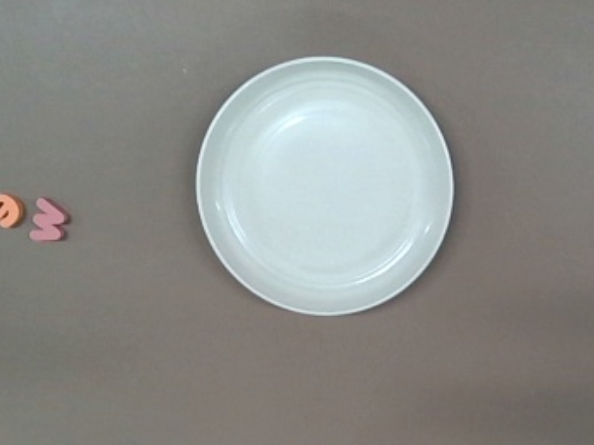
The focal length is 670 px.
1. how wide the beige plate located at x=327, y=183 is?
~199mm.
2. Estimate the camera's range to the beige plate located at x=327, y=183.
~534mm.
